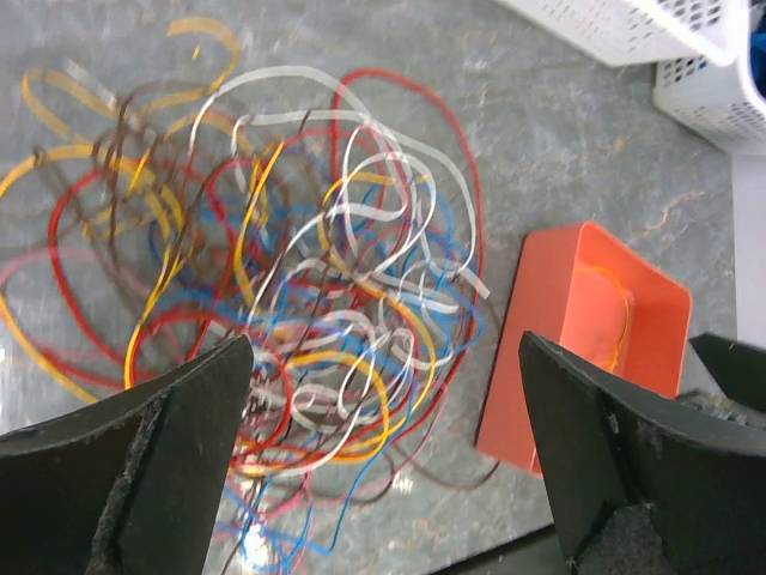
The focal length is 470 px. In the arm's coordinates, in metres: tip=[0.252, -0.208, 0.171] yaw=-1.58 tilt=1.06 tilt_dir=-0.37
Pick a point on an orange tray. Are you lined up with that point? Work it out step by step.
Orange tray: at (587, 292)
Where the gripper would land, going straight down: (247, 338)
Error right in the image ≈ 0.325 m
Error up in the image ≈ 0.036 m
Image right, in the arm's axes = (cos(yaw), sin(yaw)) = (cos(-1.58), sin(-1.58)) = (-0.009, -1.000)
Image up, in the arm's axes = (-sin(yaw), cos(yaw)) = (1.000, -0.009)
Move = error right · image right + error up · image up = 0.325 · (-0.009, -1.000) + 0.036 · (1.000, -0.009) = (0.033, -0.325) m
New position = tip + move = (0.252, -0.208) + (0.033, -0.325) = (0.285, -0.533) m
Length of the move = √(0.033² + (-0.325)²) = 0.327 m
Lined up (within 0.02 m)? 0.327 ≥ 0.02, so no
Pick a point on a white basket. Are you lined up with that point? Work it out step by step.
White basket: at (624, 32)
Where the gripper would land, going straight down: (247, 338)
Error right in the image ≈ 0.293 m
Error up in the image ≈ 0.253 m
Image right, in the arm's axes = (cos(yaw), sin(yaw)) = (cos(-1.58), sin(-1.58)) = (-0.009, -1.000)
Image up, in the arm's axes = (-sin(yaw), cos(yaw)) = (1.000, -0.009)
Move = error right · image right + error up · image up = 0.293 · (-0.009, -1.000) + 0.253 · (1.000, -0.009) = (0.250, -0.295) m
New position = tip + move = (0.252, -0.208) + (0.250, -0.295) = (0.502, -0.503) m
Length of the move = √(0.250² + (-0.295)²) = 0.387 m
Lined up (within 0.02 m)? 0.387 ≥ 0.02, so no
